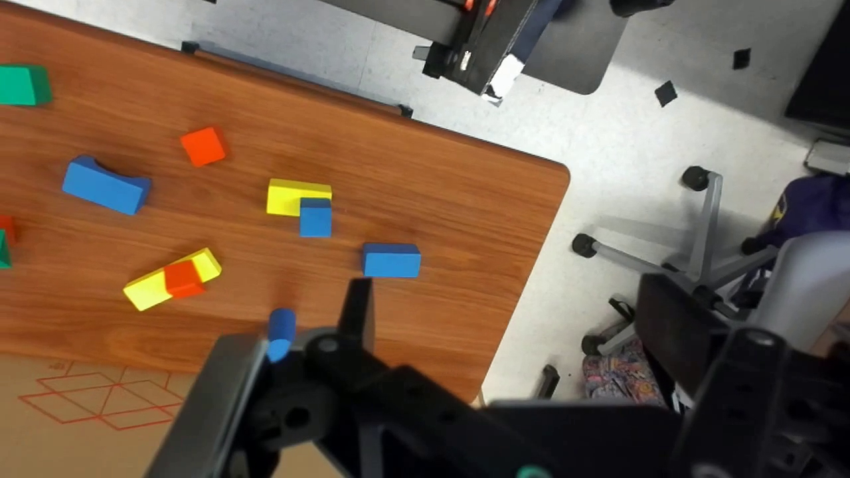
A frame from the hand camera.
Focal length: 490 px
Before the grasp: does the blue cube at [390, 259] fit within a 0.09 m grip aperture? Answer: Yes.
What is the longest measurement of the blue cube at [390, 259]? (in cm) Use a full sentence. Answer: In real life, the blue cube at [390, 259] is about 6.1 cm long.
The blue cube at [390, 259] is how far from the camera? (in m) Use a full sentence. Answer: From the lens, the blue cube at [390, 259] is about 0.514 m away.
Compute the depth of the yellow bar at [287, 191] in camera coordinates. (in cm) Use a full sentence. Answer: The estimated depth of the yellow bar at [287, 191] from the camera is 45.9 cm.
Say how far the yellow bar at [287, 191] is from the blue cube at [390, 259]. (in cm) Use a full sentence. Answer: The Euclidean distance from the yellow bar at [287, 191] to the blue cube at [390, 259] measures 12.7 cm.
